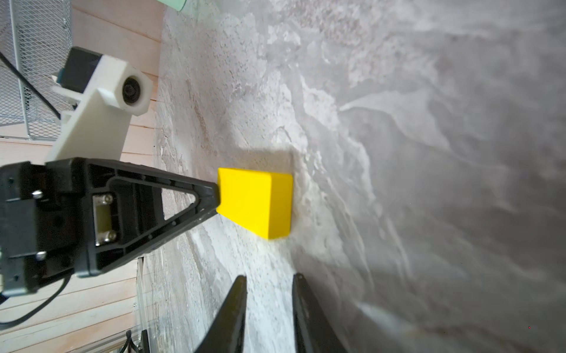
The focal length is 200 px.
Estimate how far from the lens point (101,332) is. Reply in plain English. The distance between the camera and point (101,332) comes out to 0.626 metres.
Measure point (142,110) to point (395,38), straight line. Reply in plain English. The actual distance between point (142,110) and point (395,38) is close to 0.161 metres.
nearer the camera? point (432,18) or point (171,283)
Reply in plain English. When point (432,18) and point (171,283) are compared by distance to the camera, the closer is point (432,18).
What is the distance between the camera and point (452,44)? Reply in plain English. Point (452,44) has a depth from the camera of 0.053 metres.
